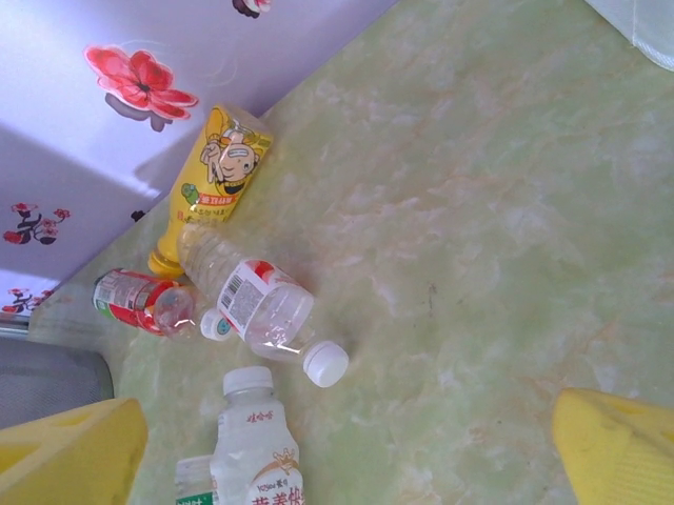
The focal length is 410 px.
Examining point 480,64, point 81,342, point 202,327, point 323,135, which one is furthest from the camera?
point 81,342

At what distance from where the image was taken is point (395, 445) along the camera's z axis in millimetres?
292

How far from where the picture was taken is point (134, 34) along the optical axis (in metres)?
0.405

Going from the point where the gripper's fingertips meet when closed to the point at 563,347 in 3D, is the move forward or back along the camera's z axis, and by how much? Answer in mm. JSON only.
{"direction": "forward", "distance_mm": 155}

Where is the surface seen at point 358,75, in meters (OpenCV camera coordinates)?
(0.019, -0.182, 0.417)

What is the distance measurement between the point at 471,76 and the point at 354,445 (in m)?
0.311

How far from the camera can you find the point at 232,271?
35.4 centimetres

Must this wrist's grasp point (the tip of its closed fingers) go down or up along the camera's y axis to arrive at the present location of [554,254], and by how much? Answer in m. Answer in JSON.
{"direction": "up", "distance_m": 0.036}

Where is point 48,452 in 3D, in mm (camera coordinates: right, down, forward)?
(-48, 33, 67)

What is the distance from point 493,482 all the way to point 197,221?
1.146ft

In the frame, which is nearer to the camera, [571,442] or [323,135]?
[571,442]

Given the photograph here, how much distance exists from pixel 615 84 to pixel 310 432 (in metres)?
0.340

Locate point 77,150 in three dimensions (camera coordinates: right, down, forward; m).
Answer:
(-0.326, -0.127, 0.505)

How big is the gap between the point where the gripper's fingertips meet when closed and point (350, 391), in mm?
244

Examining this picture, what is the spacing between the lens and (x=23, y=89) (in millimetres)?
427

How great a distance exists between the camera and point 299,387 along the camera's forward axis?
1.164ft

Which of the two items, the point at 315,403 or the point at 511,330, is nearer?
the point at 511,330

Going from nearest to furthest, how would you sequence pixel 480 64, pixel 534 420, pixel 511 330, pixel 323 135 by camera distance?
pixel 534 420, pixel 511 330, pixel 480 64, pixel 323 135

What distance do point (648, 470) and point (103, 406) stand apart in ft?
0.330

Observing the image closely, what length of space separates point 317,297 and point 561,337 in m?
0.198

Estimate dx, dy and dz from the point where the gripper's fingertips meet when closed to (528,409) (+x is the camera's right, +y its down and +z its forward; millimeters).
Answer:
(114, 60, 157)

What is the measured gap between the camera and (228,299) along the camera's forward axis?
1.140 feet

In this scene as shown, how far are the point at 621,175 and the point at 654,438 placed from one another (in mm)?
239

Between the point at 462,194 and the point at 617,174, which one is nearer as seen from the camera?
the point at 617,174

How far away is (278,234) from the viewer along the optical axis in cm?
42.2

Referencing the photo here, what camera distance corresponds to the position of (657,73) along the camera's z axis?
258 mm

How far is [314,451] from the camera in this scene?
329 mm
